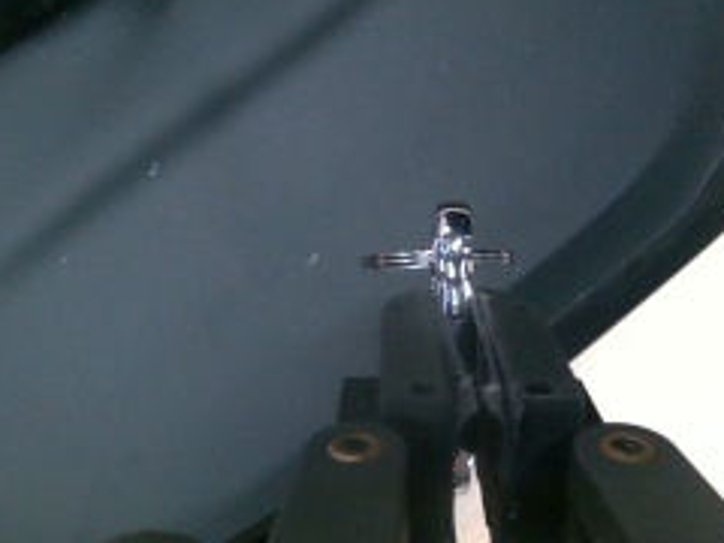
[request] Is the point at [125, 532] less than 24 centimetres out from the lens? (Y/N)
[reply] Y
[request] For this image, determine the depth of the point at [134, 457]. [centimeters]
[reply] 17.6
[request] If you stretched a string from the point at [619, 490] straight to the point at [134, 457], how long would it be, in centimeters?
[reply] 14.4
